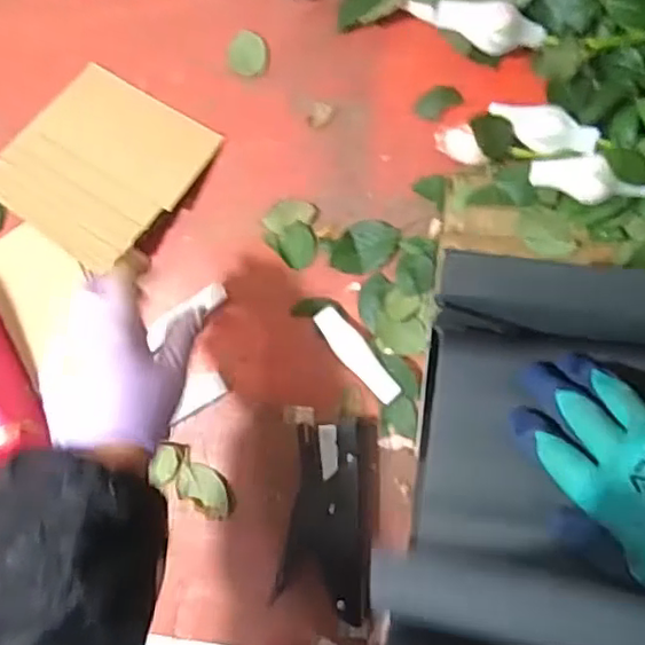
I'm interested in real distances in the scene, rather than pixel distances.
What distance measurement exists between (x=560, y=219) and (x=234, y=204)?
258 mm

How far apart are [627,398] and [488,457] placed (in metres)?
0.104

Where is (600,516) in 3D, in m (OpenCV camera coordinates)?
(0.153, 0.107, 0.371)

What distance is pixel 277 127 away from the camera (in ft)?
1.869

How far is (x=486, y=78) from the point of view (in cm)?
54.4

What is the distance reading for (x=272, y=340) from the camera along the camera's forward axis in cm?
55.2

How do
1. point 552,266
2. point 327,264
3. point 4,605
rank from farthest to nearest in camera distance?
point 327,264
point 552,266
point 4,605

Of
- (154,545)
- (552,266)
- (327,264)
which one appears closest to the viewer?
(154,545)

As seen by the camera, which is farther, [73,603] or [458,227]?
[458,227]

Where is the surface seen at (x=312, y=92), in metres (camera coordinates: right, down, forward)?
(-0.008, -0.189, 0.567)

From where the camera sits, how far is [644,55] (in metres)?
0.508

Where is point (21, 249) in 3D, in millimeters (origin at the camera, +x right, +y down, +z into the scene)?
(-248, -60, 574)

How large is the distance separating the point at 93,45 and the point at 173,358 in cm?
33.5

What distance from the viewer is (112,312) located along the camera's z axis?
0.409 metres

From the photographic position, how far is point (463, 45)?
0.524 metres

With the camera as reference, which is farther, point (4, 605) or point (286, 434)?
point (286, 434)

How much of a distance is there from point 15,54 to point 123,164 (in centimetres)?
16.0

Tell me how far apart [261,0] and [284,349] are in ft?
0.948

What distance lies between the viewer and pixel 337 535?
20.19 inches

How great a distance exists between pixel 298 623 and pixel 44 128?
1.442 feet

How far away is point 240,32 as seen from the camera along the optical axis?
0.575m

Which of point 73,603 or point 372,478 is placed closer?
point 73,603

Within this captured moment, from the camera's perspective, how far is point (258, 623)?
1.764 ft
